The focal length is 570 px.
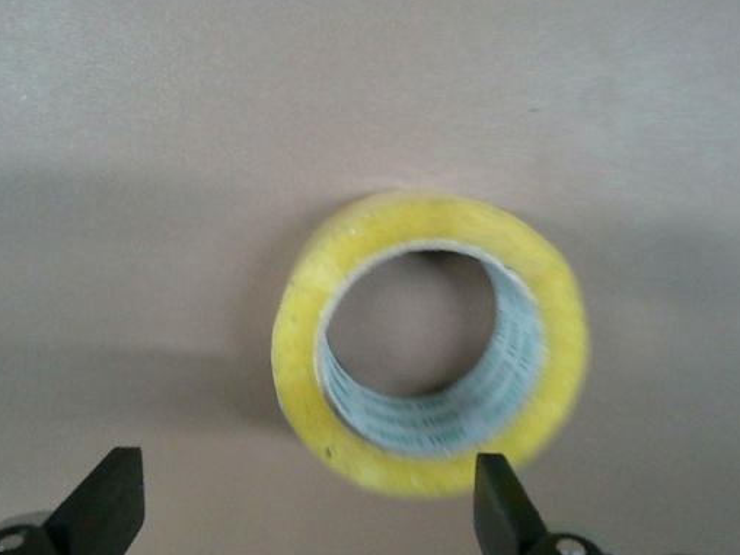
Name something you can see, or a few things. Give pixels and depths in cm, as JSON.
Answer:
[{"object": "tape", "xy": [427, 345], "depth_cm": 24.4}]

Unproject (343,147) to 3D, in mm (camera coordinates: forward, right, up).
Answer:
(224, -11, 52)

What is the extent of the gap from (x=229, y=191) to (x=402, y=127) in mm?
74

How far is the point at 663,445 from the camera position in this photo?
26.1cm

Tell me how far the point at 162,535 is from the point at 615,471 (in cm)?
20.9

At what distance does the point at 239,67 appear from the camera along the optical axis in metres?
0.215

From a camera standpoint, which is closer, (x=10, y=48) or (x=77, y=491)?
(x=77, y=491)

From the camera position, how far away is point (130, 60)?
0.694 feet

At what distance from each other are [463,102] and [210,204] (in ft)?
0.357

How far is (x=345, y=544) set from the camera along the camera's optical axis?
10.23 inches

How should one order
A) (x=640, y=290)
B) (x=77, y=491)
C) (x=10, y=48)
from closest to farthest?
(x=77, y=491) < (x=10, y=48) < (x=640, y=290)

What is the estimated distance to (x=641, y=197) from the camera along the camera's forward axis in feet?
0.777

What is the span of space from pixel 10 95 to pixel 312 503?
8.32 inches

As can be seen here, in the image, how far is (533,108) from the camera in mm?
226

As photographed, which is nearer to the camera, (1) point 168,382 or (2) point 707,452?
(1) point 168,382

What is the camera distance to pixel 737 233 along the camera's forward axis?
24.3 cm

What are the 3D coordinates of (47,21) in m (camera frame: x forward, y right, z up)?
(0.206, -0.123, 0.098)

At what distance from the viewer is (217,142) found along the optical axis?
22.0 cm
